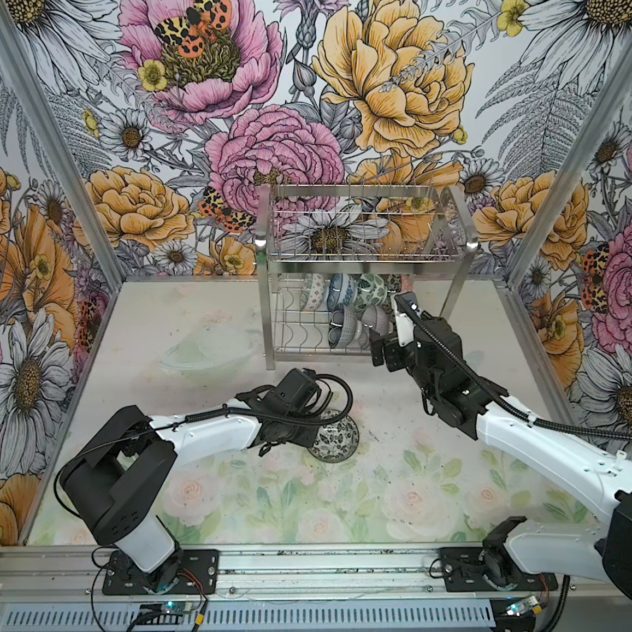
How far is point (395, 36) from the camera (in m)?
0.799
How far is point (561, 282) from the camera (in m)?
1.067
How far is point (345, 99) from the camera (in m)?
0.888
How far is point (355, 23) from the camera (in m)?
0.786
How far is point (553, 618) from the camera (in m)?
0.703
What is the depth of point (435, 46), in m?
0.817
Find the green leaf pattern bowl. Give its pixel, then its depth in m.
(373, 290), 1.043 m
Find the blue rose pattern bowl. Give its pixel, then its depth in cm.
(334, 283), 114.4 cm
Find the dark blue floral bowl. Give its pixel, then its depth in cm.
(335, 317), 106.1 cm
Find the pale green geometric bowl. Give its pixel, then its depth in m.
(314, 282), 1.040 m
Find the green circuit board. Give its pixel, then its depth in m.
(171, 607), 0.715 m
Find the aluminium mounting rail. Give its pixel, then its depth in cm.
(9, 574), 76.0 cm
